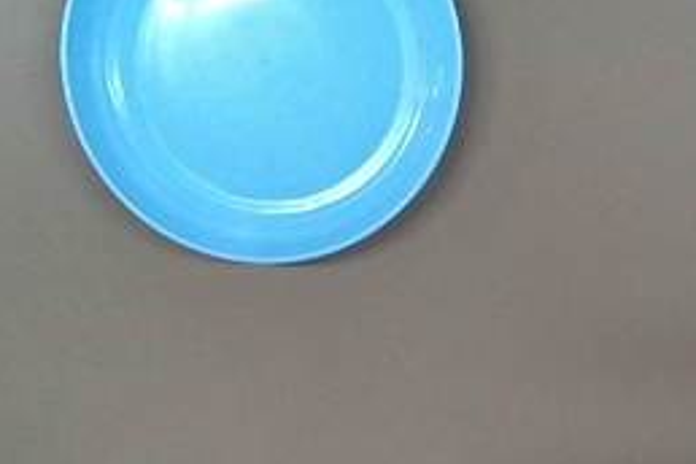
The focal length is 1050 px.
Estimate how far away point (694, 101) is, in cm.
54.1
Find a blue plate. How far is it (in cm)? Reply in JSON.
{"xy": [263, 55], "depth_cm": 53.0}
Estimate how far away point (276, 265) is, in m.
0.556
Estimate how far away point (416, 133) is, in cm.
53.1
